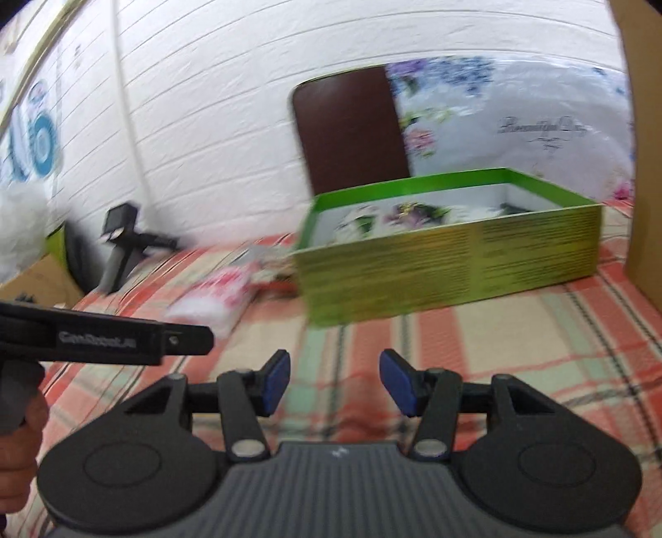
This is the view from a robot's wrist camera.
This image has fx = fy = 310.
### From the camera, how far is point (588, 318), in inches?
7.1 in

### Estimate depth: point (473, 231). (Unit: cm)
20.7 cm

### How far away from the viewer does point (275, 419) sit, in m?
0.174 m

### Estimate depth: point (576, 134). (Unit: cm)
35.0 cm

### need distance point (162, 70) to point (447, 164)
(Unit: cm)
58.1 cm

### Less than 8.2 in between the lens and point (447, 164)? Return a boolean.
false

